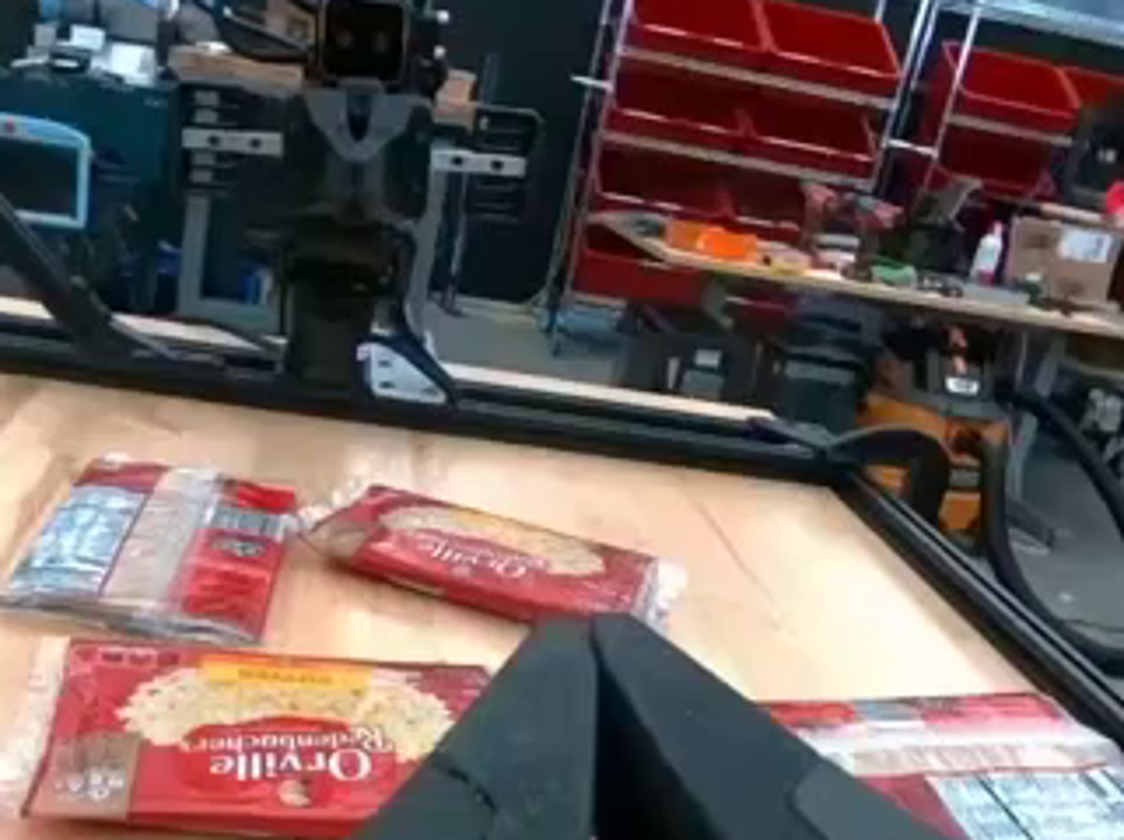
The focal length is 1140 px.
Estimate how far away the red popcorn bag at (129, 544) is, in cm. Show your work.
True span: about 10.8 cm
Opposite edges: (43, 525), (276, 576)
Apparent span = sqrt((276 - 43)^2 + (576 - 525)^2) = 239 px
Distance = focal length * true span / apparent span = 1140 * 10.8 / 239 = 51.5 cm
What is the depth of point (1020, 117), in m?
4.180
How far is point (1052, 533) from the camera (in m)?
3.288
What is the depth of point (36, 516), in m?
0.538
